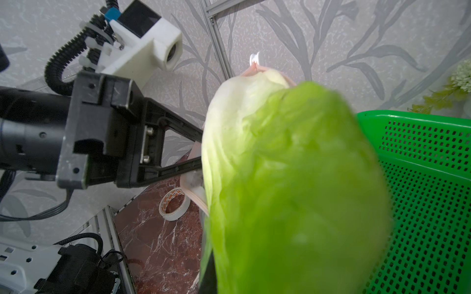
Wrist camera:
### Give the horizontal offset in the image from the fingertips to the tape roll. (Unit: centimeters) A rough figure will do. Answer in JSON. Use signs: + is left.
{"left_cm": 16}

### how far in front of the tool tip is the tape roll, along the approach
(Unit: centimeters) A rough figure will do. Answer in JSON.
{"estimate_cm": 28}

